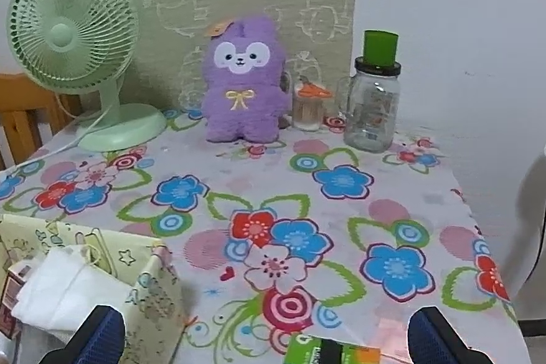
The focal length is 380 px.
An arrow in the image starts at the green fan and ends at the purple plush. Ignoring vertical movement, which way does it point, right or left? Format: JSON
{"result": "right"}
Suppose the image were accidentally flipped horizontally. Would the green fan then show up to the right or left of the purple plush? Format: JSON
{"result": "right"}
